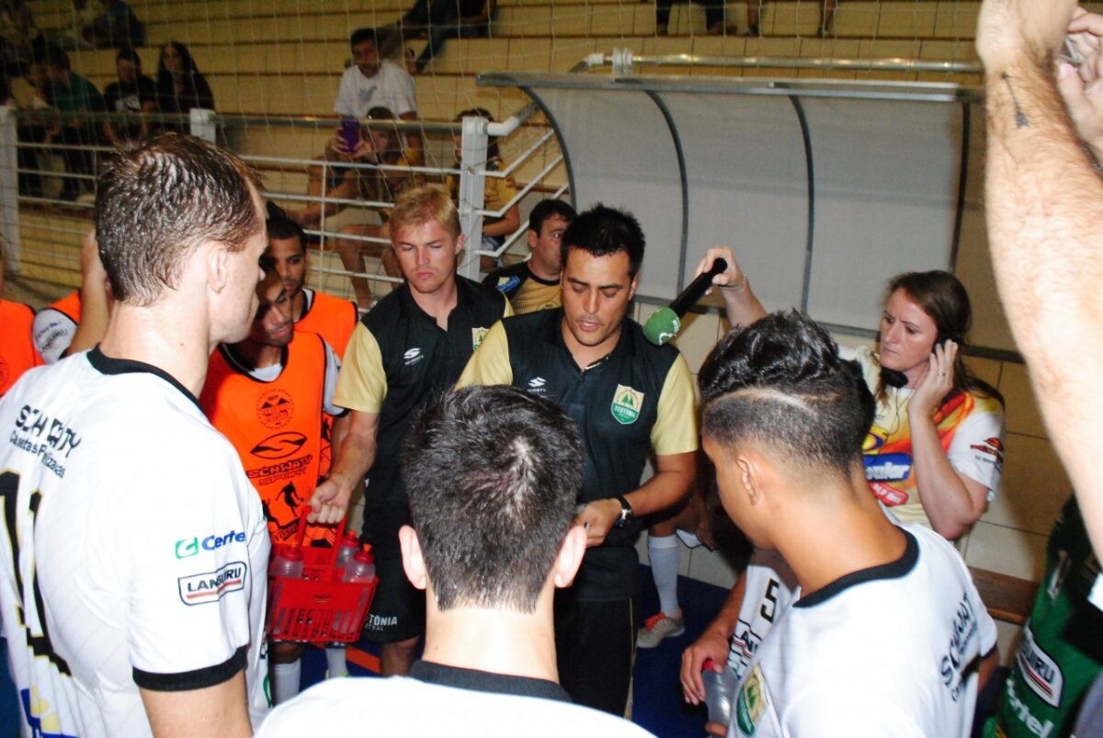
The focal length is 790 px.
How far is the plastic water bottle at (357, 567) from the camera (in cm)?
292.8
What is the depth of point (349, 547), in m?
2.969
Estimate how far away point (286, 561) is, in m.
2.746
